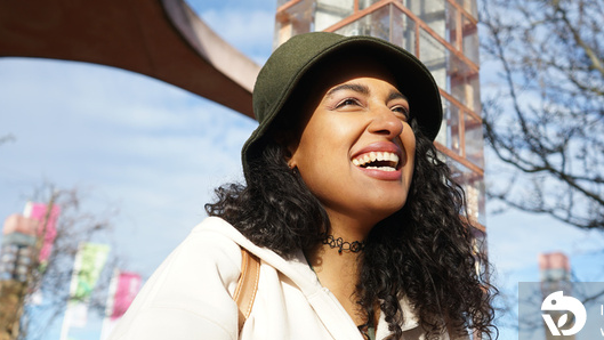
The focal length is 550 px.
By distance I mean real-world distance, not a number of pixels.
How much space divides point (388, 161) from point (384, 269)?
0.36 m

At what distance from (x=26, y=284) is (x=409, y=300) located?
9.06 meters

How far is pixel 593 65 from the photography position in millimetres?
5536

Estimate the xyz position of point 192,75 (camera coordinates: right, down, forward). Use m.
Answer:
(-1.26, -1.09, 6.50)

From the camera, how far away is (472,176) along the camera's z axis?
9.68 ft

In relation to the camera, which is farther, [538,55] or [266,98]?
[538,55]

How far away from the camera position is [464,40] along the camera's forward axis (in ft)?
10.8

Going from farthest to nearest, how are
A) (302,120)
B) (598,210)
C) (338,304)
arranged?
1. (598,210)
2. (302,120)
3. (338,304)

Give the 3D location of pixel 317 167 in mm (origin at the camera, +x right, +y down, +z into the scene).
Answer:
(46, -8, 1545)

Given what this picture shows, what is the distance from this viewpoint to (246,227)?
59.3 inches

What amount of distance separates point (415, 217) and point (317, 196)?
376mm

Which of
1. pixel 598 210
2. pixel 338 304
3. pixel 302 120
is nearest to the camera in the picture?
pixel 338 304

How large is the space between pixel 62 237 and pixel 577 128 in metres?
8.63

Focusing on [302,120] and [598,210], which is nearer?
[302,120]

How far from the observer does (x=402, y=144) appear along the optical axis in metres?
1.58

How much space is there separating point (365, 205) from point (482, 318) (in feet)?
2.02

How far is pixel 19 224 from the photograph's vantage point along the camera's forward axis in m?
13.2

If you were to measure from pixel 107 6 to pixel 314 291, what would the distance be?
4803mm

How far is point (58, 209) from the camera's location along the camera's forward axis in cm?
1029

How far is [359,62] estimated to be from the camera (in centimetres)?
168

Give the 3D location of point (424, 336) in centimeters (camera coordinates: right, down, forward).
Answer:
(36, 49, 158)

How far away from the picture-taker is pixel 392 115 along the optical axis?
1.56m

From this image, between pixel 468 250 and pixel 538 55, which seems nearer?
pixel 468 250
